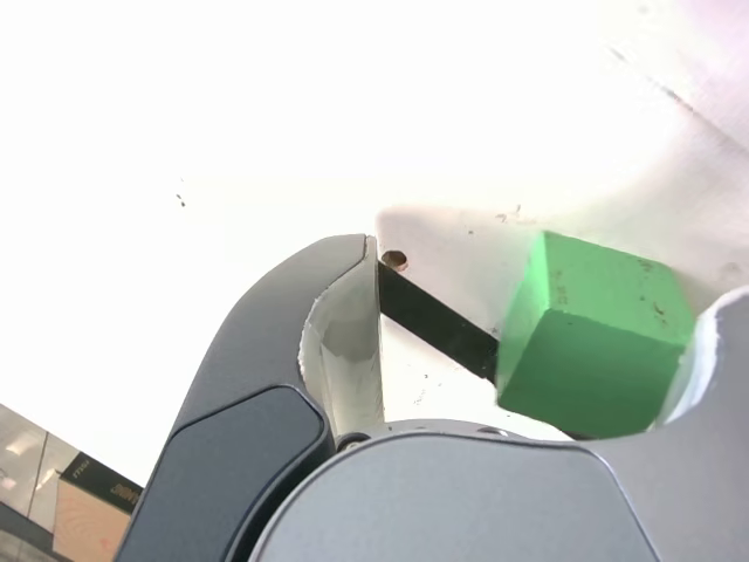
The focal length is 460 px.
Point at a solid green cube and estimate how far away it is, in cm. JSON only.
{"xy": [599, 324], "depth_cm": 11.1}
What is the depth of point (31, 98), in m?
0.169
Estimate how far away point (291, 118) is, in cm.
14.5
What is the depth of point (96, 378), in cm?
27.3
